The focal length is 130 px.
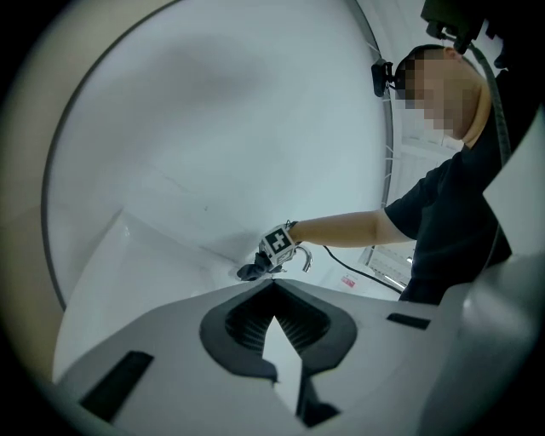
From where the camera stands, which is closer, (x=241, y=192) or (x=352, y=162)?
(x=241, y=192)

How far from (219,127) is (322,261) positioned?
1.16 m

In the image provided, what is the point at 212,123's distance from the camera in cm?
27.0

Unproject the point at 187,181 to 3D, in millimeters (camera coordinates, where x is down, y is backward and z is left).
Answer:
(-92, -290, 218)

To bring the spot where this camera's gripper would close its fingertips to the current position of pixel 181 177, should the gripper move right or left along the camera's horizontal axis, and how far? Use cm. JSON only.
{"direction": "left", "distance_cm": 23.5}

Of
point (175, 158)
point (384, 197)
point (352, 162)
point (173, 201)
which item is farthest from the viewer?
point (384, 197)

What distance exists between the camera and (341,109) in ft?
1.74

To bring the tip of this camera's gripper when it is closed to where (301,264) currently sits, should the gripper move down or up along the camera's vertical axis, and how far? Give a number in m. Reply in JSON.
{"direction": "down", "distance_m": 0.259}

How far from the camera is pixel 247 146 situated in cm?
35.4

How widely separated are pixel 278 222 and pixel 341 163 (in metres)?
0.55

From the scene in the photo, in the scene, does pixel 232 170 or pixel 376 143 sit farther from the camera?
pixel 376 143

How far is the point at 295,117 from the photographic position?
404 millimetres

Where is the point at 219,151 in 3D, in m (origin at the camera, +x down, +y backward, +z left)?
(-0.180, -0.313, 0.145)

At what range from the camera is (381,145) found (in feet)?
3.75

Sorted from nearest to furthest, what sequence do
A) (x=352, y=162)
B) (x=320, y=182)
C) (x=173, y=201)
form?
(x=173, y=201)
(x=320, y=182)
(x=352, y=162)

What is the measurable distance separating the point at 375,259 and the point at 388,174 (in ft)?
16.34

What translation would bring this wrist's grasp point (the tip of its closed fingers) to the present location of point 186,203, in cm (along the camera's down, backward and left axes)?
(-9.0, -19.5, 23.9)

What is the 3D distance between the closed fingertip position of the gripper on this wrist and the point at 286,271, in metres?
0.67

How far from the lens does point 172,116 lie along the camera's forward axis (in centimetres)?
20.7

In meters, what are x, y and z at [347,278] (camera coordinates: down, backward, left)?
(0.618, -1.123, -0.744)

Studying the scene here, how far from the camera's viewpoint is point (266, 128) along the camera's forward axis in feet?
1.19

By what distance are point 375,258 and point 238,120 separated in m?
6.63

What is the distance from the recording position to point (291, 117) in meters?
0.40

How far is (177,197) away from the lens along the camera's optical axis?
0.28 meters

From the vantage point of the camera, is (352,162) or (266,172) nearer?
(266,172)

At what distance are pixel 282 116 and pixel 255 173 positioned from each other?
0.22 meters

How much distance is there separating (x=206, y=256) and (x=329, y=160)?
70.4 centimetres
